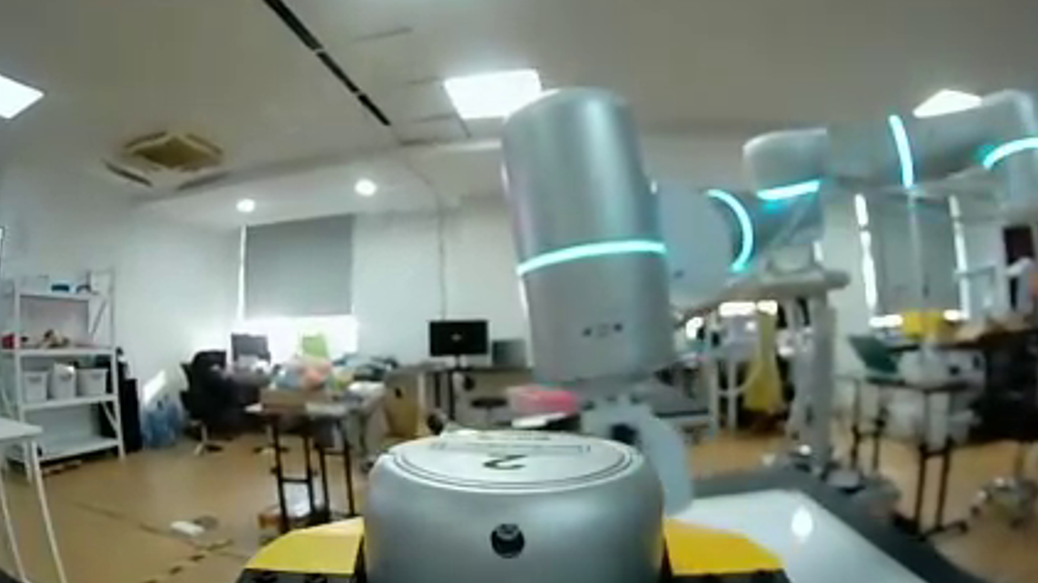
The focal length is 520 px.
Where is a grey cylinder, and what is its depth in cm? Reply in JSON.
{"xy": [586, 220], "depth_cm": 31.4}
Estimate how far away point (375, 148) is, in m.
4.13
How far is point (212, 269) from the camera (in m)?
5.29
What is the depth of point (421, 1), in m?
2.24
